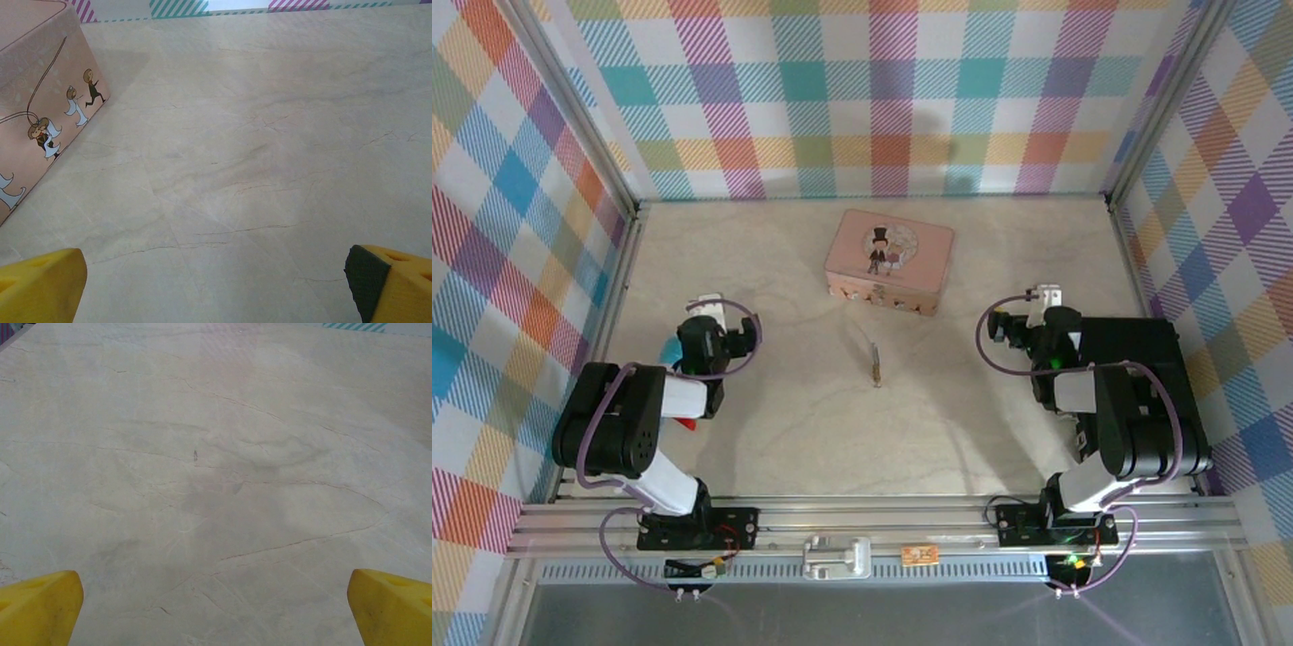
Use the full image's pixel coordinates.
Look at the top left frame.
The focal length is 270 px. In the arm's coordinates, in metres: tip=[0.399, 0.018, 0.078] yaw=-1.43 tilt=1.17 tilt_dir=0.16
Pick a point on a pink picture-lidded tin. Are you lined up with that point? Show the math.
Pink picture-lidded tin: pixel (37, 101)
Going straight down, the gripper lands at: (223, 306)
Error right in the picture ≈ -0.128 m
Error up in the picture ≈ 0.123 m
Picture right, in the arm's axes = (cos(yaw), sin(yaw)) = (cos(-1.43), sin(-1.43)) = (0.140, -0.990)
Picture up, in the arm's axes = (-sin(yaw), cos(yaw)) = (0.990, 0.140)
Move = error right * picture right + error up * picture up = -0.128 * (0.140, -0.990) + 0.123 * (0.990, 0.140) = (0.104, 0.144) m
Target = tip + move = (0.399, 0.018) + (0.104, 0.144) = (0.503, 0.162) m
Length of the move = sqrt(0.104^2 + 0.144^2) = 0.178 m
Lined up (within 0.02 m)? 0.178 >= 0.02, so no
